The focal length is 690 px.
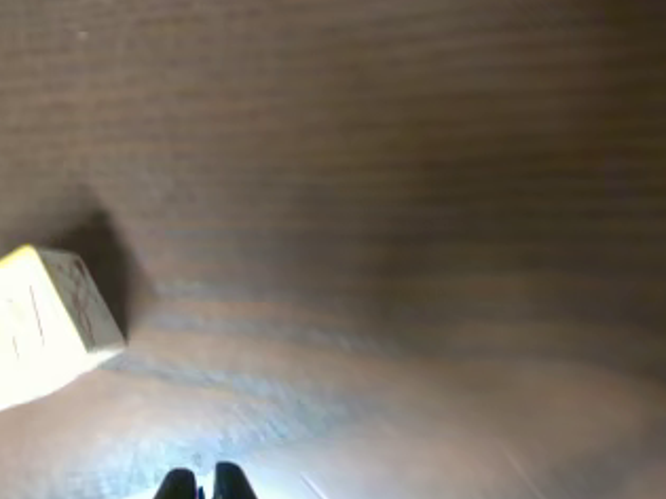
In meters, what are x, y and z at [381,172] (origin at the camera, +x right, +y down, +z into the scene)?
(0.011, -0.019, 0.181)

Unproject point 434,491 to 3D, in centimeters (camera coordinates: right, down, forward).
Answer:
(2.4, 6.0, 17.5)

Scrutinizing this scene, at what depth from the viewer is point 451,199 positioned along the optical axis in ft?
0.59

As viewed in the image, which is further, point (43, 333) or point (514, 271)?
point (514, 271)

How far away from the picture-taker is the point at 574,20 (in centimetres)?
18.3

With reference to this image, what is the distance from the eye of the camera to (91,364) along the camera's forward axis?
0.16 m

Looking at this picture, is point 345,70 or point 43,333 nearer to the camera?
point 43,333

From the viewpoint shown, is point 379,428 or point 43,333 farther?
point 379,428

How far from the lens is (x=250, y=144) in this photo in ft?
0.60

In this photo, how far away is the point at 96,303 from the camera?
172mm

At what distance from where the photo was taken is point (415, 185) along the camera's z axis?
18.0 centimetres

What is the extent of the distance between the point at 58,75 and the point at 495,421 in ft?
0.48

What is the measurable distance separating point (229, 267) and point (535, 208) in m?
0.08

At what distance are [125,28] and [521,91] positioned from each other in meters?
0.10

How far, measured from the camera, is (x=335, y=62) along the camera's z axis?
0.601ft

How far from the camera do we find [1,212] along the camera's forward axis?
0.18m

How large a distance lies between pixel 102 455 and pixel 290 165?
0.09 metres

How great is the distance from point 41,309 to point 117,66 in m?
0.07

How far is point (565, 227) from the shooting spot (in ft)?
0.59

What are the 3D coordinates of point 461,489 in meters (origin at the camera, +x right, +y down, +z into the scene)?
(0.030, 0.059, 0.175)
